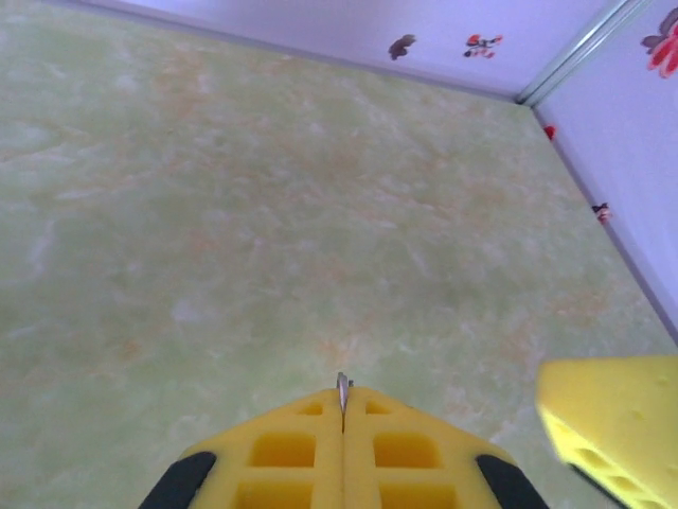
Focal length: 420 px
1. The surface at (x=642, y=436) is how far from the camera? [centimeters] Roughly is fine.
13
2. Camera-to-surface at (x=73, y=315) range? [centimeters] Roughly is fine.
26
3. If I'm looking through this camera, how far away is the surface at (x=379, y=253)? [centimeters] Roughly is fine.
40
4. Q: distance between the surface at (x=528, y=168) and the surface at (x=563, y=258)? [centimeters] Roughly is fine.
16
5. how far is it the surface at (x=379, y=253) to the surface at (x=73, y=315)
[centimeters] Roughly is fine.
25
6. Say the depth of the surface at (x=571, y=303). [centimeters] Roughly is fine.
50
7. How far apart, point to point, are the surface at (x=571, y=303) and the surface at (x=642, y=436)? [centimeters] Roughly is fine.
42
